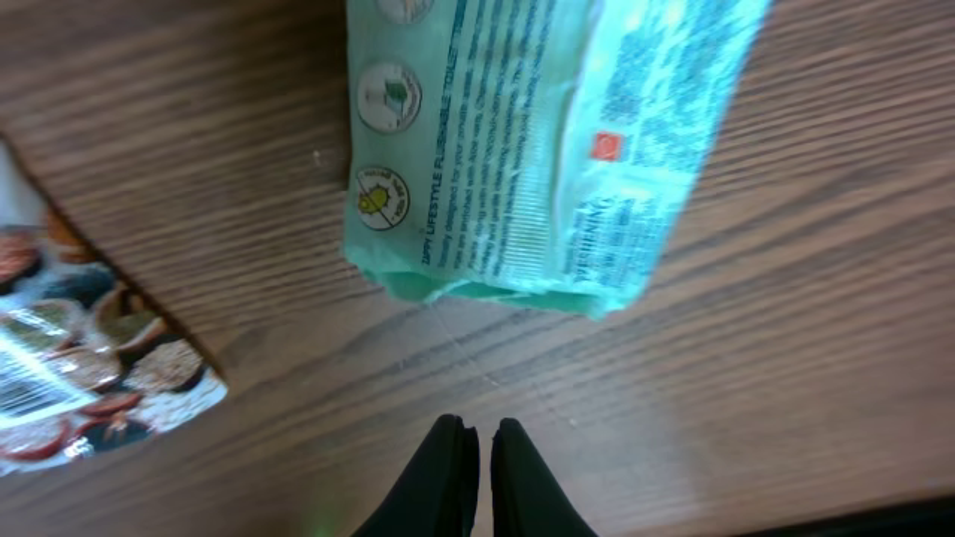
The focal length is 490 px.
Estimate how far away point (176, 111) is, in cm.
11.1
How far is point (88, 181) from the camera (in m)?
0.119
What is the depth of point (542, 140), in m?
0.088
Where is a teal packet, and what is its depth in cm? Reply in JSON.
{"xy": [539, 105], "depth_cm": 8.4}
